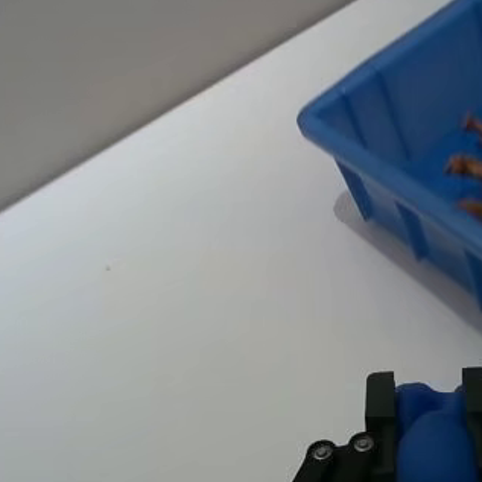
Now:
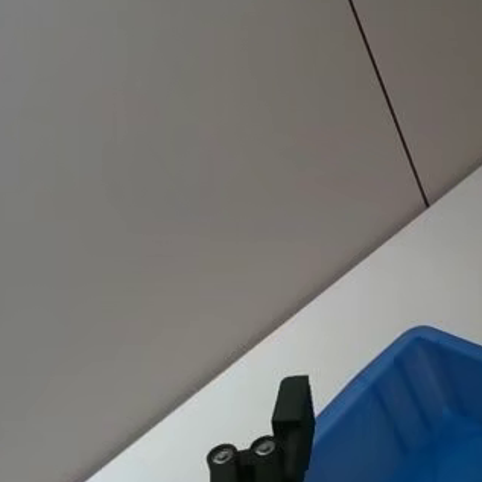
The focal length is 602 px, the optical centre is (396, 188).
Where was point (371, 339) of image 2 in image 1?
hidden
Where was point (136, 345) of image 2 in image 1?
out of view
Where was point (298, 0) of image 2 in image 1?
out of view
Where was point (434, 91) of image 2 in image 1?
out of view
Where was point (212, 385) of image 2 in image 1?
[291, 40]
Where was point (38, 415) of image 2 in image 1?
[128, 32]
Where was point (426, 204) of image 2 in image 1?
out of view
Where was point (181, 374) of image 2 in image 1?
[262, 24]
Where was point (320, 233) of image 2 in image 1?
out of view
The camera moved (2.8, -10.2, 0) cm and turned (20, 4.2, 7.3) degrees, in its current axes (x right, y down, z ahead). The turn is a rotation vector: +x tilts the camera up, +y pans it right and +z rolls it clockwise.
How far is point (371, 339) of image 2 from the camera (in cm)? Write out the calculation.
Match in image 1: hidden, so can't triangulate
Depth by eye ≈ 50.1 cm
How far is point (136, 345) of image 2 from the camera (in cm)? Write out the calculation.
Match in image 1: out of view, so can't triangulate
Depth by eye ≈ 48.4 cm
